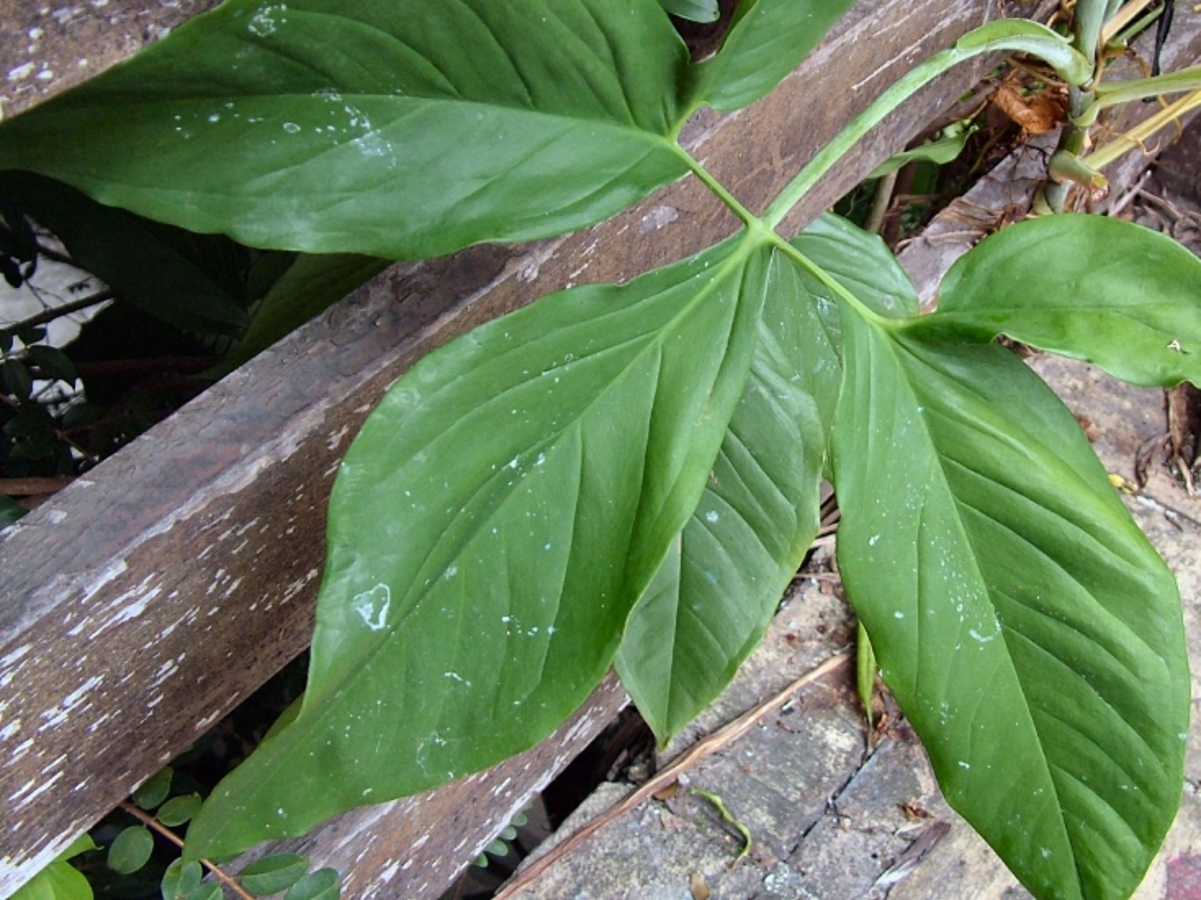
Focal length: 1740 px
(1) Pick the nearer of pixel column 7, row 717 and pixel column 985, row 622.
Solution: pixel column 7, row 717
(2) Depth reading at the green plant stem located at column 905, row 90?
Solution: 740 mm
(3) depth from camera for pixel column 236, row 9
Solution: 560 mm
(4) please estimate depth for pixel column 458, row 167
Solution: 621 mm
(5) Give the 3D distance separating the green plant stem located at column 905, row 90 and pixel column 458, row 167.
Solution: 210 mm
